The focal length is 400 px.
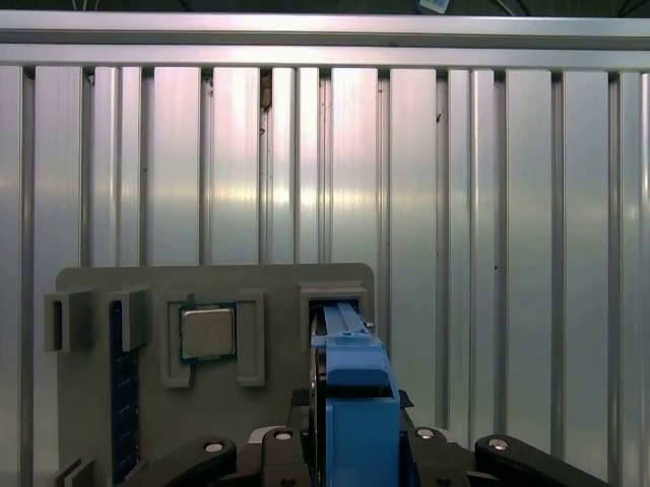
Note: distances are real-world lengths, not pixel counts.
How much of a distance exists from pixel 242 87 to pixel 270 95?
2.0cm

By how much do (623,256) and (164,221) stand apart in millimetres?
315

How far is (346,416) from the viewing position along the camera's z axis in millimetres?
114

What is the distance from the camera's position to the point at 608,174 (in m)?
0.28

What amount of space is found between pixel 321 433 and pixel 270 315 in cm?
14.7

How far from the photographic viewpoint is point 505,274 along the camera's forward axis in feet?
0.91

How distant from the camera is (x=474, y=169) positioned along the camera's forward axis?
0.28m

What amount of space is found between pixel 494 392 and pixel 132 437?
24.0cm

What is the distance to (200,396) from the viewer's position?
261mm

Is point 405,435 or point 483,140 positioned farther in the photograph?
point 483,140

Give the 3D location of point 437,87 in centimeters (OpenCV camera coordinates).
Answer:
(8.0, -11.2, 27.8)

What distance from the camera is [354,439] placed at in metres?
0.11

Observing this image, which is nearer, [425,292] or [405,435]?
[405,435]

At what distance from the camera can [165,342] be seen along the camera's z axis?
252 millimetres

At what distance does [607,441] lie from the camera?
0.28 meters

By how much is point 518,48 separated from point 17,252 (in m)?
0.37

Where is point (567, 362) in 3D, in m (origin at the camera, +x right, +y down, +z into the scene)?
(0.168, 0.079, 0.274)

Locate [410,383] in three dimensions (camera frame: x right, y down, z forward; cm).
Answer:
(6.0, 9.1, 27.2)

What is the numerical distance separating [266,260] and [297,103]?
0.11 metres

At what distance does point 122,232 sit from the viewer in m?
0.27
